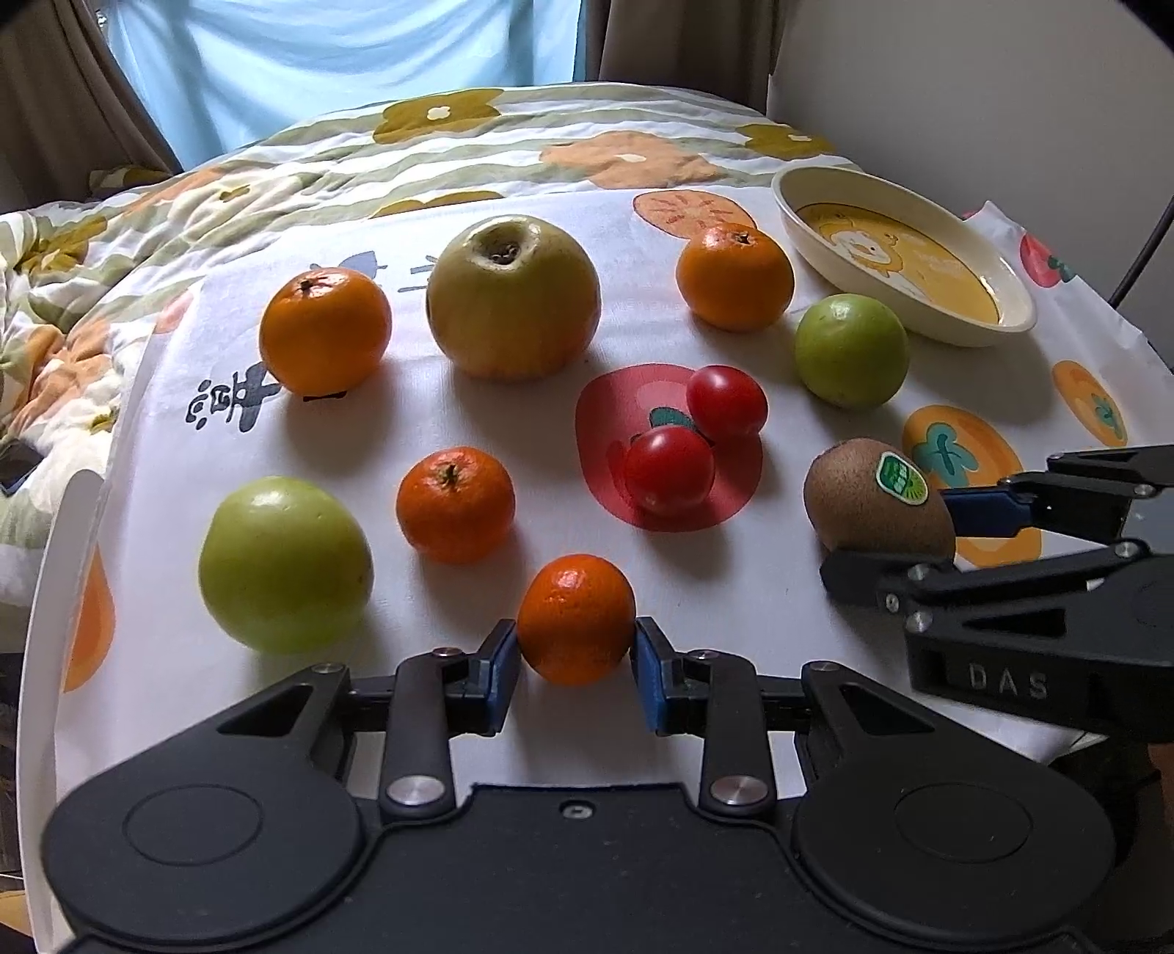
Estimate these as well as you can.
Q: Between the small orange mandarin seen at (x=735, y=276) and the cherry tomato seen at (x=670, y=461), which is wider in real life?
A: The small orange mandarin
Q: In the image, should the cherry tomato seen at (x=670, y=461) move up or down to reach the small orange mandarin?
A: Up
